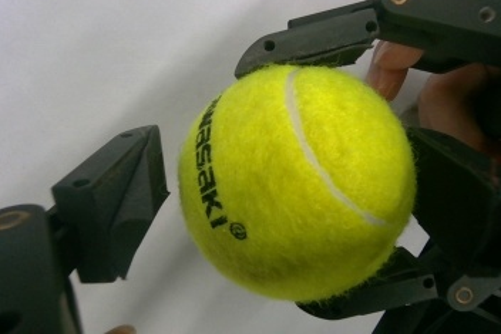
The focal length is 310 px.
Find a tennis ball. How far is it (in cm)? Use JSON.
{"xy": [298, 182], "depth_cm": 6.5}
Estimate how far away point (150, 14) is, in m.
0.15
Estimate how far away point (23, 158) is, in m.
0.13
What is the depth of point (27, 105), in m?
0.13
